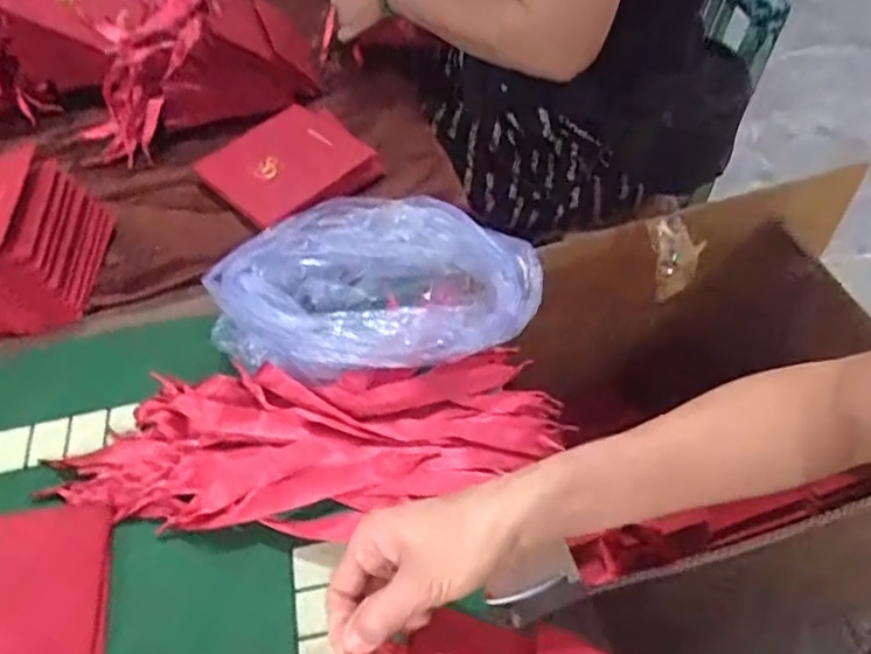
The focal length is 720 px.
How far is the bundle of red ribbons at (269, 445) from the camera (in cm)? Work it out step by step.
Endpoints: (52, 465), (565, 428)
Physical span ~ 38.2 cm
Span in the image = sqrt((565 - 52)**2 + (465 - 428)**2) = 514 px
Depth = focal length * physical span / span in the image = 720 * 38.2 / 514 = 53.5 cm
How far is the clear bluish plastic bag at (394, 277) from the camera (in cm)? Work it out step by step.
Endpoints: (216, 305), (539, 260)
Physical span ~ 27.3 cm
Span in the image = sqrt((539 - 216)**2 + (305 - 260)**2) = 326 px
Depth = focal length * physical span / span in the image = 720 * 27.3 / 326 = 60.3 cm
